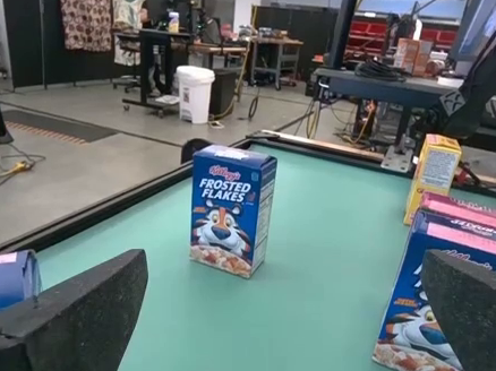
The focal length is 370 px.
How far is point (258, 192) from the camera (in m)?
0.348
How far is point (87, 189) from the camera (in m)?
2.687
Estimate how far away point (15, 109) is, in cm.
446.2
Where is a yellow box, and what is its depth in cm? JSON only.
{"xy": [439, 156], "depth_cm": 48.3}
